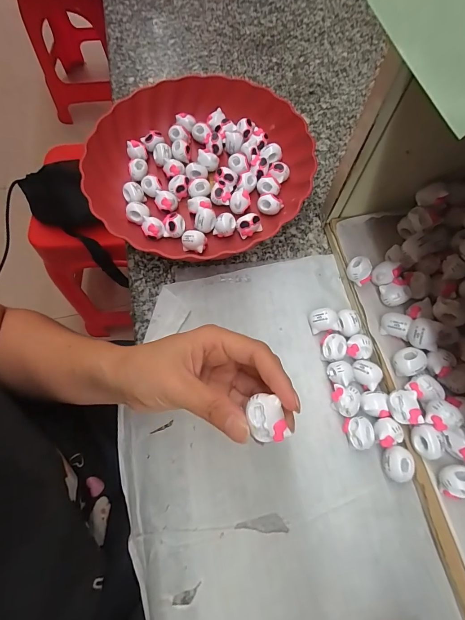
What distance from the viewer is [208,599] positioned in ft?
0.842

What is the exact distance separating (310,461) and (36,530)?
20.0cm

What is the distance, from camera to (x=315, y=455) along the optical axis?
287 mm

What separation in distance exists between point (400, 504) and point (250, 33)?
63.0 cm

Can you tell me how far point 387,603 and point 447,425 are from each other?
5.21 inches

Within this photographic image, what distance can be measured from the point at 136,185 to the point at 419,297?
31.3 cm

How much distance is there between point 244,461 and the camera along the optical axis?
28.5 centimetres

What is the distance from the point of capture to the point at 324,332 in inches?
12.53

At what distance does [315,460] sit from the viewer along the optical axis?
0.939ft

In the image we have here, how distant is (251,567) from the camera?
26.2 centimetres

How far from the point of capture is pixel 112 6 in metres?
0.513

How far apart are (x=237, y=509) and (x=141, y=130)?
0.408 m

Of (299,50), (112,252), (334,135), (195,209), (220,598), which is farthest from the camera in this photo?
(112,252)

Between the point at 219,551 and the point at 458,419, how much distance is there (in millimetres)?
204

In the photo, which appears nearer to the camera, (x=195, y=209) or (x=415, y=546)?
(x=415, y=546)

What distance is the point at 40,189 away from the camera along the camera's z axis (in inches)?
26.14

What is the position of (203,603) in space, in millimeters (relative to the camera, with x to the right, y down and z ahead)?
(-23, 211, 256)

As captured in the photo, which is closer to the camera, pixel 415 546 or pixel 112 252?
pixel 415 546

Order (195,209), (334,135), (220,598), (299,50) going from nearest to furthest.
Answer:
(220,598), (195,209), (334,135), (299,50)

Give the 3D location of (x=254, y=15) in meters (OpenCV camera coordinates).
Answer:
(0.035, -0.484, 0.505)

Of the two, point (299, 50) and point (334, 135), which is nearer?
point (334, 135)

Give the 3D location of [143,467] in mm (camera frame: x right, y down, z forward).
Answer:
(-77, 131, 287)

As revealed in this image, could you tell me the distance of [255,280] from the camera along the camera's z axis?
0.336m
